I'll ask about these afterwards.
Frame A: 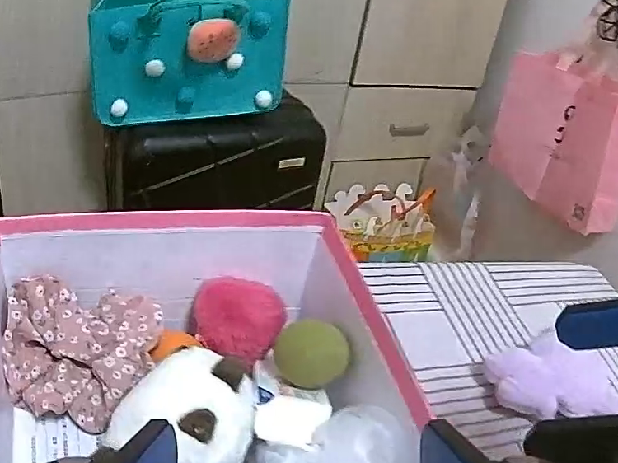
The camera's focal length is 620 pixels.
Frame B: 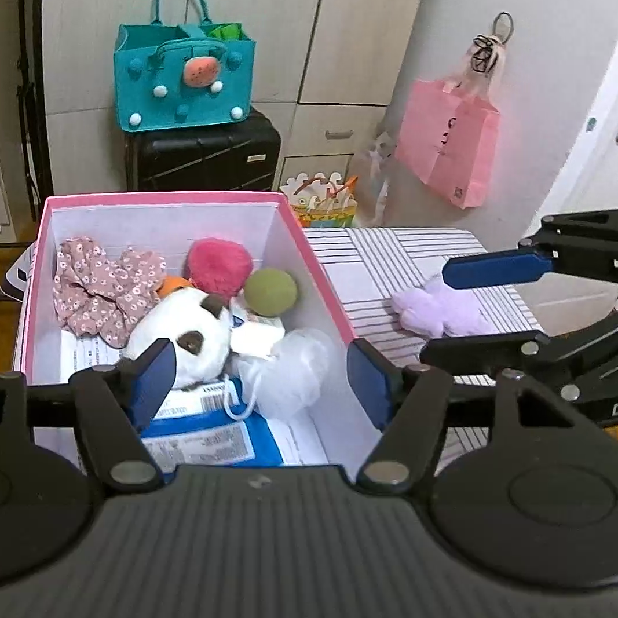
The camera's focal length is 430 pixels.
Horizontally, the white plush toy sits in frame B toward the left.
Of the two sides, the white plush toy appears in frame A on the left.
